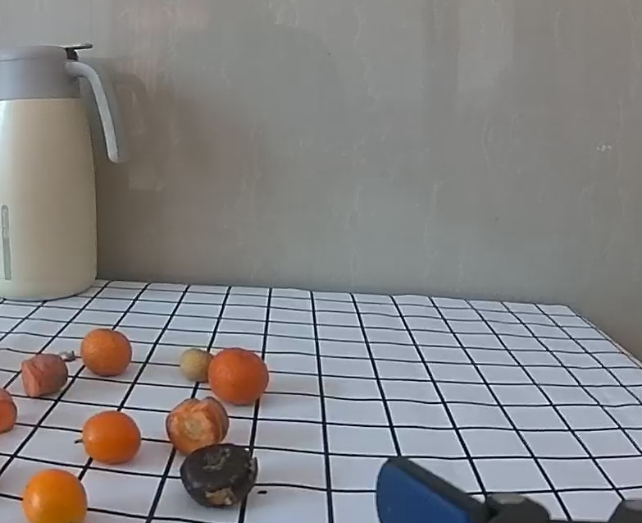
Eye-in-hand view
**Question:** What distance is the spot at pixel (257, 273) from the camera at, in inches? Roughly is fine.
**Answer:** 29 inches.

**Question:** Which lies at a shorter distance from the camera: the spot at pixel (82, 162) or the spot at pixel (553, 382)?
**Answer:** The spot at pixel (553, 382).

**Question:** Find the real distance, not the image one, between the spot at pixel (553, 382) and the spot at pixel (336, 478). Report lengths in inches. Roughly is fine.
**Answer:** 10 inches.

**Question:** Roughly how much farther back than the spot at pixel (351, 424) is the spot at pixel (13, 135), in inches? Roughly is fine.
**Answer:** 6 inches.

